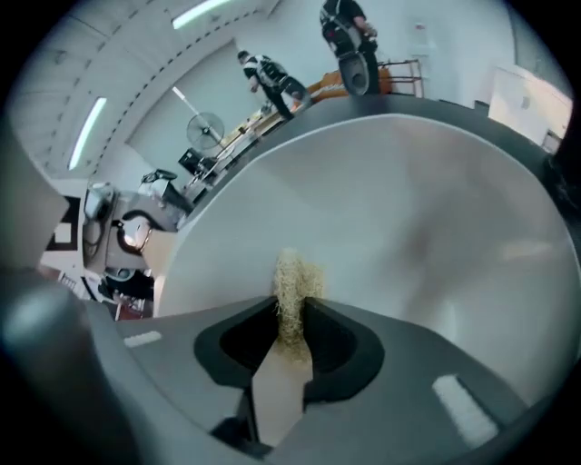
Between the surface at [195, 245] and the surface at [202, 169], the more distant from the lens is the surface at [202, 169].
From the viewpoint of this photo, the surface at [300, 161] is 11cm away.
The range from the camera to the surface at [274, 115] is 230cm.
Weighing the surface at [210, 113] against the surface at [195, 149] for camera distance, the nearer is the surface at [210, 113].
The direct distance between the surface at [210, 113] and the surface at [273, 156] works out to 384cm.
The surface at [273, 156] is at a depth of 11cm.
